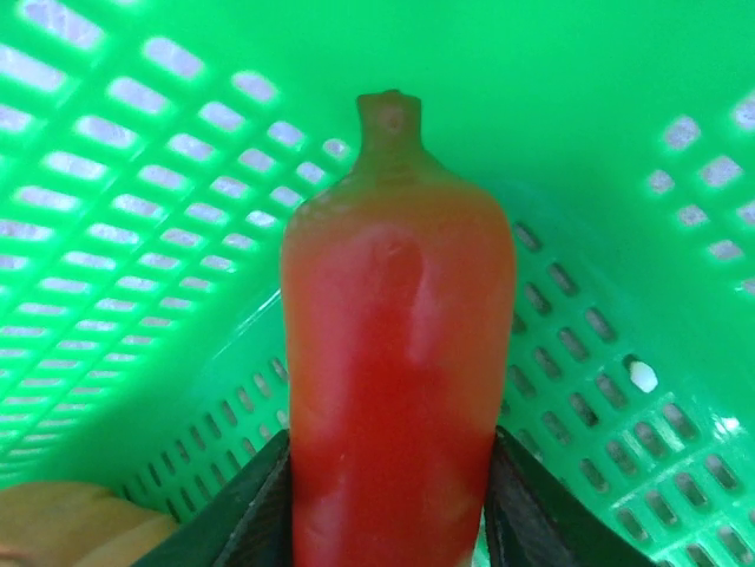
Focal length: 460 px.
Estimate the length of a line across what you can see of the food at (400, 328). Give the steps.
Physical span ≈ 3.6 cm
Endpoints: (287, 328), (509, 328)
Span in the image = 509 − 287 = 222 px
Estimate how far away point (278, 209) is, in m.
0.094
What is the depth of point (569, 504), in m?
0.062
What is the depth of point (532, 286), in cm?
9.5
